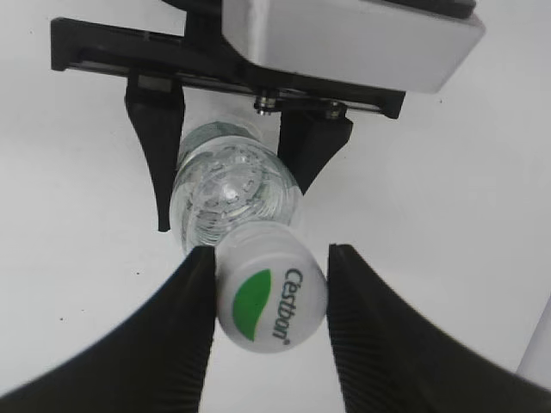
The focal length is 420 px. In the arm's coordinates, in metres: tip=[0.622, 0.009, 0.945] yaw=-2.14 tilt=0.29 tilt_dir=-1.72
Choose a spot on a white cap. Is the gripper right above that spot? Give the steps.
White cap: at (271, 297)
Where the gripper would land: (273, 279)
Gap right in the image: about -0.004 m
Gap up in the image: about 0.001 m
Image right, in the arm's axes = (cos(yaw), sin(yaw)) = (cos(-2.14), sin(-2.14)) = (-0.539, -0.842)
Image up, in the arm's axes = (-sin(yaw), cos(yaw)) = (0.842, -0.539)
Move = gap right * image right + gap up * image up = -0.004 * (-0.539, -0.842) + 0.001 * (0.842, -0.539) = (0.003, 0.003) m
Goal = tip + move = (0.622, 0.009) + (0.003, 0.003) = (0.625, 0.012) m
Distance to move = sqrt(0.003^2 + 0.003^2) = 0.004 m
Lined up (within 0.02 m)? 0.004 < 0.02, so yes
